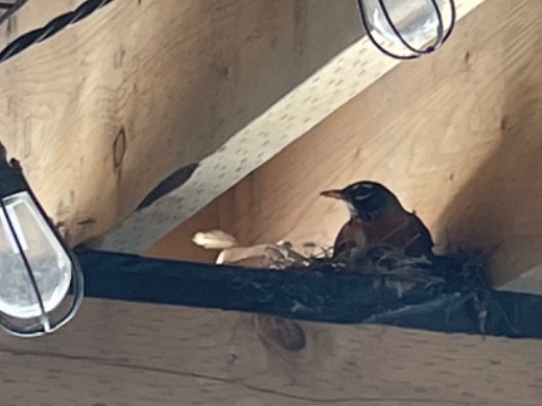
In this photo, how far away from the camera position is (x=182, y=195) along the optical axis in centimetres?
220

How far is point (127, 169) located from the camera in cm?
230

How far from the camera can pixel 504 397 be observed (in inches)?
86.2

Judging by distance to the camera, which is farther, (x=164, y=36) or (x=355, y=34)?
(x=164, y=36)

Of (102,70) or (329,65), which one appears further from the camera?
(102,70)

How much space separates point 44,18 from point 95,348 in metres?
0.52

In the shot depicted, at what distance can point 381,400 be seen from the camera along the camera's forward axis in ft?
7.02

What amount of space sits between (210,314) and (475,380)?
28 cm

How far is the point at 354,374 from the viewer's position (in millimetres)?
2145

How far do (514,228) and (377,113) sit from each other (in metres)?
0.30

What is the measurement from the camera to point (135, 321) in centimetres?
208

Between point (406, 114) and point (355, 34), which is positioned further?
point (406, 114)

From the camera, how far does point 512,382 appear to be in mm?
2199

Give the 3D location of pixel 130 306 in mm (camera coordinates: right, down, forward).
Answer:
(-136, 100, 2091)

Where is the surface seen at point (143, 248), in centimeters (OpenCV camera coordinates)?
(-14, 5, 237)

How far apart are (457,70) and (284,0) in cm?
42

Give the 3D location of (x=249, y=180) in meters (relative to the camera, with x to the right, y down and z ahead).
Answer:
(-0.03, -0.03, 2.89)

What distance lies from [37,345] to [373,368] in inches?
13.6

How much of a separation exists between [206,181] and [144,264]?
0.40 ft

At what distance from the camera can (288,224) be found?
278 centimetres

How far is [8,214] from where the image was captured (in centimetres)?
151
